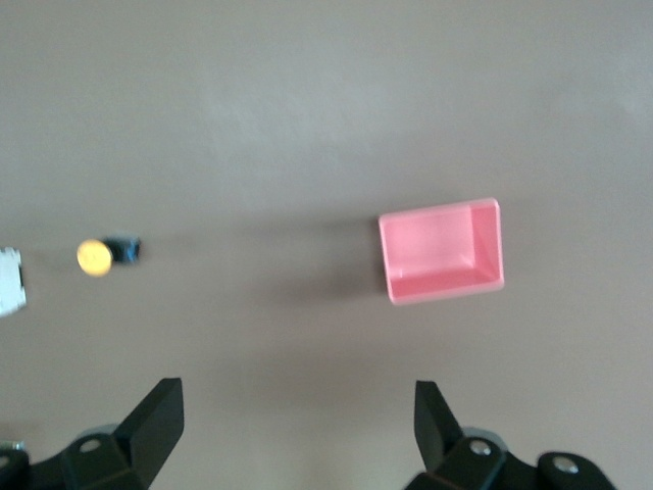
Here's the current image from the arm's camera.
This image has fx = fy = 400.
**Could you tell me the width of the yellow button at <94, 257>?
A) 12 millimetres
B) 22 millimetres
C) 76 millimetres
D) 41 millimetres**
D

